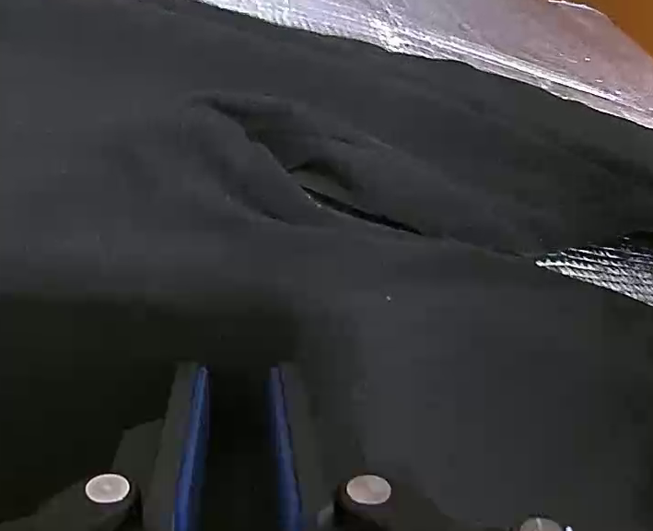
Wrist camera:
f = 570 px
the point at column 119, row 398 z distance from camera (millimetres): 109
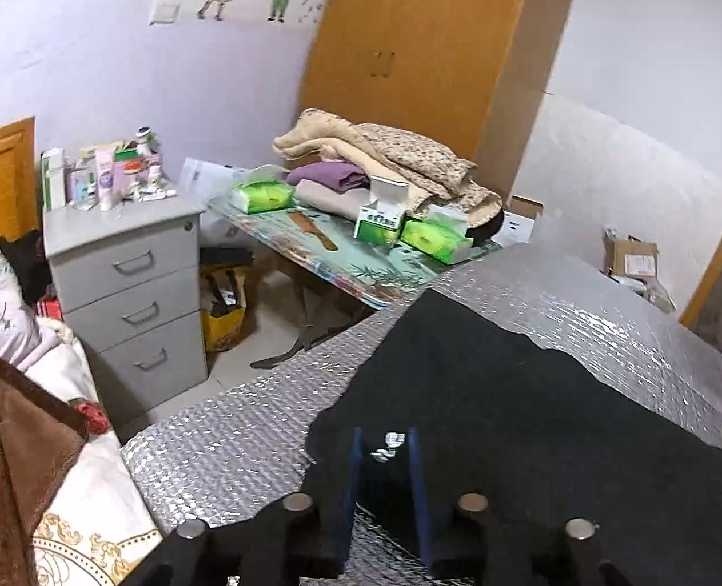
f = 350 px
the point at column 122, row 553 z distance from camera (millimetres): 274
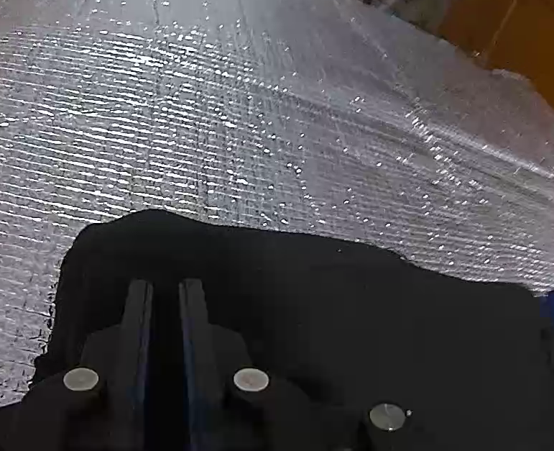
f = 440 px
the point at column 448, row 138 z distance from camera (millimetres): 350
